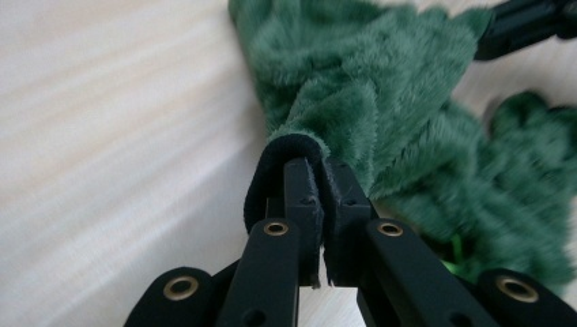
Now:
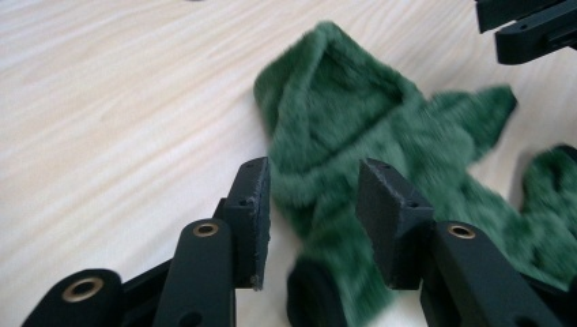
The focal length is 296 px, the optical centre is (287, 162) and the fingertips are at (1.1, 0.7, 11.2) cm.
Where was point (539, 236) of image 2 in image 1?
[503, 162]
